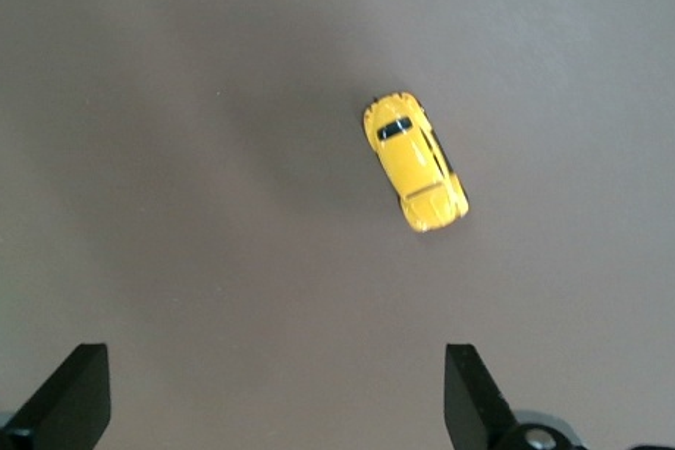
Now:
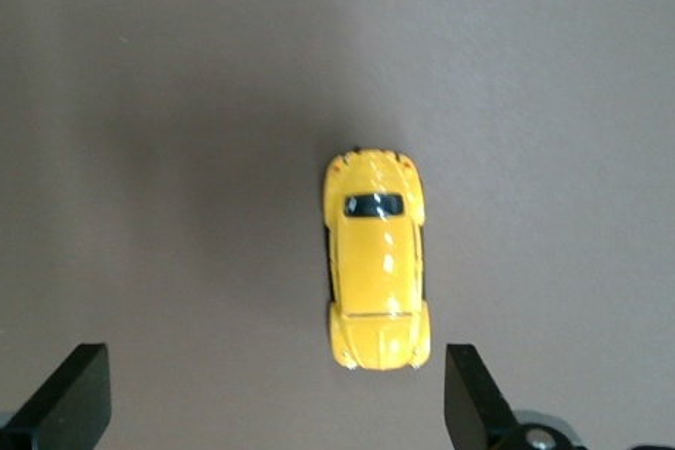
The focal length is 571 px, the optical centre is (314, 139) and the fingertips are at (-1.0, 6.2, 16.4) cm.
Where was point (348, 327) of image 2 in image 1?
[411, 205]
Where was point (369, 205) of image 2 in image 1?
[394, 129]
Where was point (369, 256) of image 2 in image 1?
[405, 159]
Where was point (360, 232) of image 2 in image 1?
[394, 147]
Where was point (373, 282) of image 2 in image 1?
[414, 173]
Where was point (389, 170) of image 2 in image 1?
[397, 105]
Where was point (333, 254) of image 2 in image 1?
[385, 166]
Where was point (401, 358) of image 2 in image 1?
[451, 213]
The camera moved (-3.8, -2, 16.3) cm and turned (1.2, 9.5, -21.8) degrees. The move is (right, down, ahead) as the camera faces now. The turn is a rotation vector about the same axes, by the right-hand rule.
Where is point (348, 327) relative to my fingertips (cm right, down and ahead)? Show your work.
In image 1: (411, 205)
Lens distortion: small
Corrected for the turn = (411, 205) rotated by (-1.2, -9.5, 21.8) degrees = (284, 230)
Disparity in y = 230 − 327 = -97 px
Pixels from centre = 230 − 139 = 91 px
Depth = (focal length × move down − pixels from centre × move ahead) ÷ disparity = (571 × (-2) − 91 × 16.3) ÷ (-97) = (-1142 − 1483.3) ÷ (-97) = -2625.3 ÷ (-97) = 27.1 cm
Right of the camera = (x − centre x) × depth ÷ focal length = (348 − 314) × 27.1 ÷ 571 = 1.6 cm
Down from the camera = (y − centre y) × depth ÷ focal length = (327 − 139) × 27.1 ÷ 571 = 8.9 cm
From the fingertips = (right, down, depth) − fingertips = (1.6, 8.9, 27.1) − (-1.0, 6.2, 16.4) = (2.6, 2.7, 10.7) cm
Would closing now pinch that exact spot? no
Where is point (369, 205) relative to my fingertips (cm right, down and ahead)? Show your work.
In image 1: (394, 129)
Lens distortion: small
Corrected for the turn = (394, 129) rotated by (-1.2, -9.5, 21.8) degrees = (297, 153)
Disparity in x = 297 − 369 = -72 px
Pixels from centre = 297 − 314 = -17 px
Depth = (focal length × move right − pixels from centre × move ahead) ÷ disparity = (571 × (-3.8) − (-17) × 16.3) ÷ (-72) = (-2169.8 − (-277.1)) ÷ (-72) = -1892.7 ÷ (-72) = 26.3 cm
Right of the camera = (x − centre x) × depth ÷ focal length = (369 − 314) × 26.3 ÷ 571 = 2.5 cm
Down from the camera = (y − centre y) × depth ÷ focal length = (205 − 139) × 26.3 ÷ 571 = 3.0 cm
From the fingertips = (right, down, depth) − fingertips = (2.5, 3.0, 26.3) − (-1.0, 6.2, 16.4) = (3.5, -3.2, 9.9) cm
Would closing now pinch that exact spot? no
